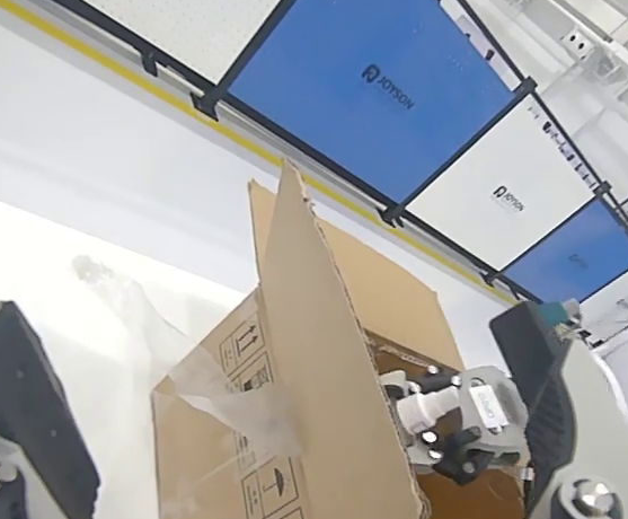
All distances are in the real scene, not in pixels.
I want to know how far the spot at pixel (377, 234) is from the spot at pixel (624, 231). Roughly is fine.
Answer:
2.4m.
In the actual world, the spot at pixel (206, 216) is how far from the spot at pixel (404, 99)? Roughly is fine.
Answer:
1.5m.
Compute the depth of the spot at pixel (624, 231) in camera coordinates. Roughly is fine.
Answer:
4.5m.
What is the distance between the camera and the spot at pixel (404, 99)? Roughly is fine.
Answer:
3.0m.
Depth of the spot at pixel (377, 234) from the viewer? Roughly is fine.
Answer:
3.3m.
